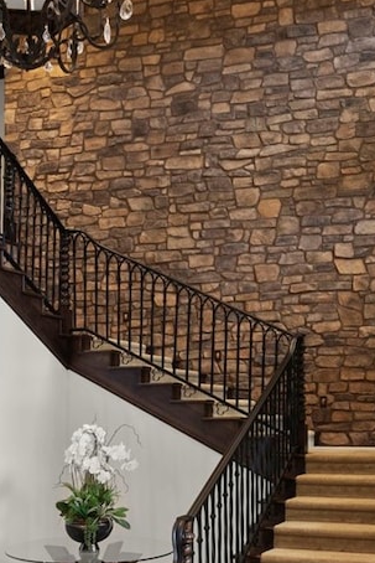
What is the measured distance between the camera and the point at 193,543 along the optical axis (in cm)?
414

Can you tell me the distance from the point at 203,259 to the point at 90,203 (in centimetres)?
139

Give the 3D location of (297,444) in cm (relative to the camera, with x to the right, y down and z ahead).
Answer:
(79, 116, 582)

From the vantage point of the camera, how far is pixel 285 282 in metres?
7.69

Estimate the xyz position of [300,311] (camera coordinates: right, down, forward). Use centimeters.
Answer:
(103, 28, 759)

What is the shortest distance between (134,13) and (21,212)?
2.51 m

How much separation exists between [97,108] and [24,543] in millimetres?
4811

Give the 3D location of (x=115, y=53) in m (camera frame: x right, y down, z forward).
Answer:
(-0.73, -2.27, 8.78)

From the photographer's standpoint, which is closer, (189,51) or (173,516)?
(173,516)

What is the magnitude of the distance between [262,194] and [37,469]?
132 inches

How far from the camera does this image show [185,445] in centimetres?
638

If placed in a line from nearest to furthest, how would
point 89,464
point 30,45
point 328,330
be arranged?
point 30,45
point 89,464
point 328,330

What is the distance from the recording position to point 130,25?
8731mm

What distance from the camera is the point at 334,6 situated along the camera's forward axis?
7909 millimetres

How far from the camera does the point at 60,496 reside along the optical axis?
6548 millimetres

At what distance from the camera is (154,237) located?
8267mm

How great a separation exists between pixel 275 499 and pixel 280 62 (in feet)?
14.4

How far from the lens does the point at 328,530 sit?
4.93 meters

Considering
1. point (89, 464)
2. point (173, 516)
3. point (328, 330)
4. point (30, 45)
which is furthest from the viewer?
point (328, 330)

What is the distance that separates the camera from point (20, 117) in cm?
913

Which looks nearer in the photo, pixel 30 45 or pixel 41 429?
pixel 30 45

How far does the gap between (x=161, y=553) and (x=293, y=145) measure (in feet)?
14.4

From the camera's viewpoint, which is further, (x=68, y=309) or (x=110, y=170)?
(x=110, y=170)
